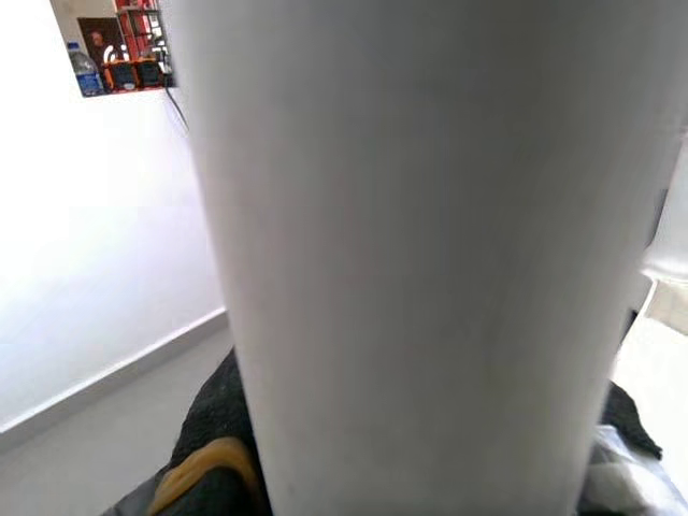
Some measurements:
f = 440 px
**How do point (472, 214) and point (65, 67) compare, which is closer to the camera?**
In this photo, of point (472, 214) and point (65, 67), the one closer to the camera is point (472, 214).

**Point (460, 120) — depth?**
From the lens, point (460, 120) is about 4.3 cm away.

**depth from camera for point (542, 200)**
Measured from the camera, point (542, 200) is 4.5 cm away.

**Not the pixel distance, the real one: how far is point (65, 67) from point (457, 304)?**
From point (65, 67) to point (457, 304) it is 128.5 cm.

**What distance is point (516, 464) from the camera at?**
The camera depth at point (516, 464) is 5.6 cm.

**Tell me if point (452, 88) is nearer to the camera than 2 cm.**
No

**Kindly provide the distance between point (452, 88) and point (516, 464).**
In the real scene, point (452, 88) and point (516, 464) are separated by 4.7 cm, point to point.

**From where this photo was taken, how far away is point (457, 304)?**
The camera is separated from point (457, 304) by 4.8 cm.

